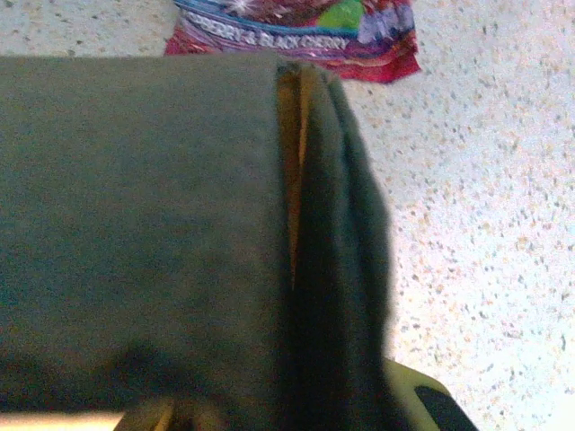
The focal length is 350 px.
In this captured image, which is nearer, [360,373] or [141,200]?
[360,373]

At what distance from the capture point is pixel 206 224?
0.497 feet

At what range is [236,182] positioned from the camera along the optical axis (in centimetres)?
15.7

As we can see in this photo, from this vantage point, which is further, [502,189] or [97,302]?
[502,189]

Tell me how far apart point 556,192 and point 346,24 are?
0.141 meters

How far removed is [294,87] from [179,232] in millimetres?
85

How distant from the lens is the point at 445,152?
0.593 feet

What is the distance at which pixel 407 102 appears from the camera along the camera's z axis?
180 millimetres

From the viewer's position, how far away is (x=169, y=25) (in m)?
0.172

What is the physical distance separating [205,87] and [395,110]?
0.314 feet

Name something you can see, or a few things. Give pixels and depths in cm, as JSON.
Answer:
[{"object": "colourful snack packet", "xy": [296, 30], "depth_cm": 14.7}, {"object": "doubled-over cardboard wall", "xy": [136, 225], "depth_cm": 15.2}]

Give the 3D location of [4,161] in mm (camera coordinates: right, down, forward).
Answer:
(-131, -27, 160)

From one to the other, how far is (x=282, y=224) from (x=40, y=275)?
10.4 cm

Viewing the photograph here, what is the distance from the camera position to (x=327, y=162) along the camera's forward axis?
0.158 metres

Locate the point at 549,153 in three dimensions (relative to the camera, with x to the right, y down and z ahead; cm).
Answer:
(13.9, -3.5, 18.5)

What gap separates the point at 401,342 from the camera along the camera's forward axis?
175mm

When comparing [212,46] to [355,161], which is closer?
[212,46]

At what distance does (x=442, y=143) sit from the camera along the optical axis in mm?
181
